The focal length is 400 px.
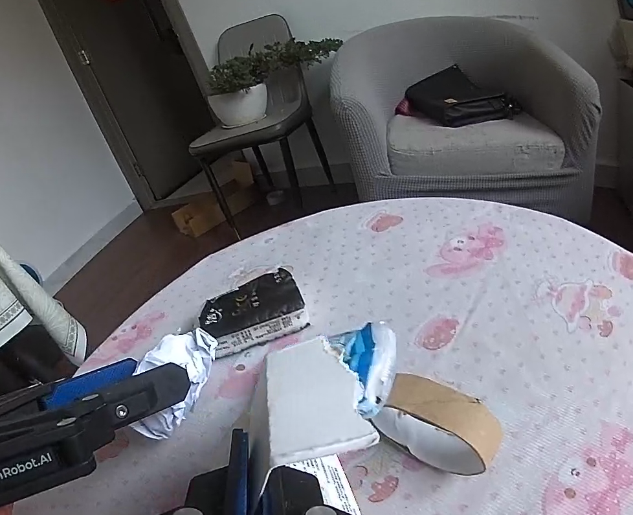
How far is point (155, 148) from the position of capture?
240.7 centimetres

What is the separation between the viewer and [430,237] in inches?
12.51

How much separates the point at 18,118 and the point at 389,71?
5.959 ft

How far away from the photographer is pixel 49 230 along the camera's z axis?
5.927 ft

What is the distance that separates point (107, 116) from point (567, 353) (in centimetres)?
253.4

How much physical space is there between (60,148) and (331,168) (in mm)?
1488

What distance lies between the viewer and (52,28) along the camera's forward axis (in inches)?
67.39

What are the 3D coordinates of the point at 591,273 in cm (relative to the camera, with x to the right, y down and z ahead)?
(20.0, 0.0, 23.8)

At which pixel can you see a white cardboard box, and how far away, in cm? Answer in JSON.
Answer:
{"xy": [309, 404], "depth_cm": 10.3}

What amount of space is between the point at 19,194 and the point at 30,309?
59.16 inches

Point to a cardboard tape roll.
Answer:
[442, 433]

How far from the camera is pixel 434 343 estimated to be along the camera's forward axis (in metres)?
0.22

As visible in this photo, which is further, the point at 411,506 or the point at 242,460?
the point at 411,506

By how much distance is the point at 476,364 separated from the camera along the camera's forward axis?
202mm

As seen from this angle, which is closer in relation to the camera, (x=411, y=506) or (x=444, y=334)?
(x=411, y=506)

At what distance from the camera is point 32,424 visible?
103mm

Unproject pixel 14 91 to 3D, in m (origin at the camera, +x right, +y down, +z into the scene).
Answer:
(-1.523, -0.999, 1.548)

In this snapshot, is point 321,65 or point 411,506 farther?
point 321,65

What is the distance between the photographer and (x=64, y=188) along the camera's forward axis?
6.185 feet
